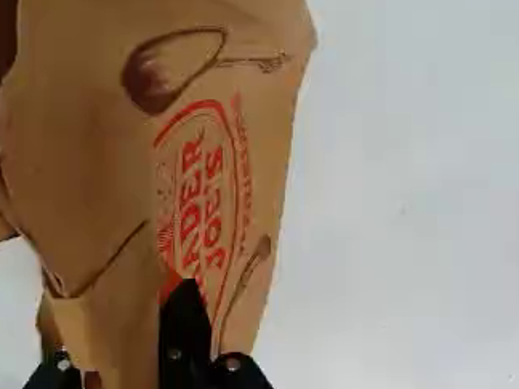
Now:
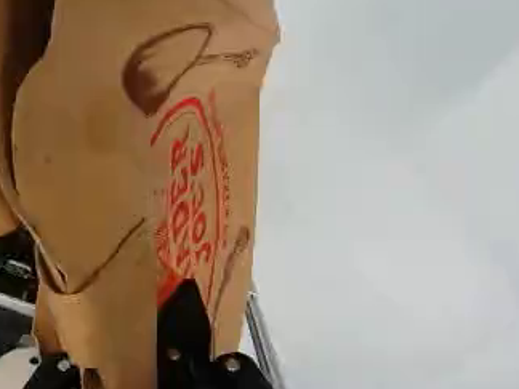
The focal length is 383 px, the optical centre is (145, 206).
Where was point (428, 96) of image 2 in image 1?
[464, 337]
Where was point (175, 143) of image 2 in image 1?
moved
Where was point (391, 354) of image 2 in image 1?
out of view
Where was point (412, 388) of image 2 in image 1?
out of view
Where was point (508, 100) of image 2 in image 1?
out of view
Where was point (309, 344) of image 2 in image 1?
out of view
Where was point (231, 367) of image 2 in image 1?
on the gripper
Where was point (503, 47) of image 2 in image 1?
out of view
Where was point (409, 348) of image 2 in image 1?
out of view
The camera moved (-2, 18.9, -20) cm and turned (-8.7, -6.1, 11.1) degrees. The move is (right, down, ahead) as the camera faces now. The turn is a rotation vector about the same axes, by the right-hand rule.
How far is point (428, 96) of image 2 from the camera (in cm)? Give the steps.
Match in image 1: (464, 337)
Lens distortion: small
Corrected for the turn = (464, 337) rotated by (8.7, 6.1, -11.1) degrees = (545, 214)
Disparity in y = 214 - 96 = 118 px
Pixels from centre = 214 - 206 = 8 px
Depth = (focal length · move down - pixels from centre · move ahead) / disparity = (383 · 18.9 - 8 · (-20)) / 118 = (7238.7 - (-160)) / 118 = 7398.7 / 118 = 62.7 cm
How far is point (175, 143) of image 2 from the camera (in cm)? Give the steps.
Match in image 1: it moved, so can't triangulate
Estimated depth ≈ 12.9 cm
